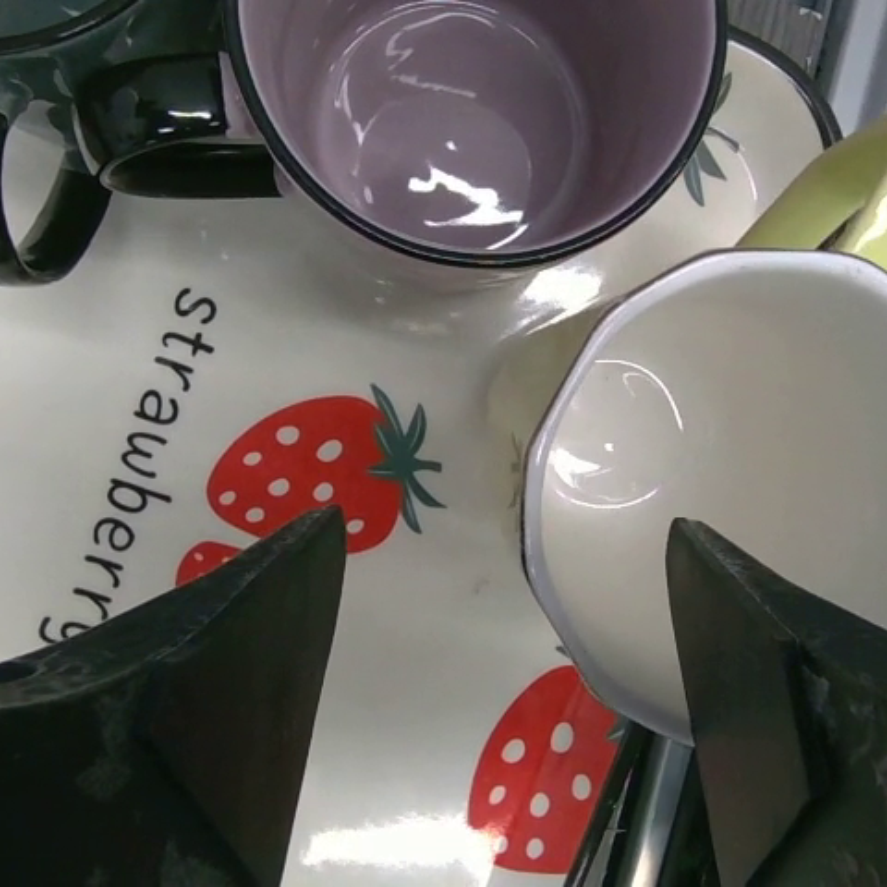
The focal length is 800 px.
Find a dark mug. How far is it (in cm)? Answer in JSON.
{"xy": [479, 128], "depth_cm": 22.0}
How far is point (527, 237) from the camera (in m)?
0.221
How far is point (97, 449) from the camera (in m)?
0.220
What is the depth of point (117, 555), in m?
0.224
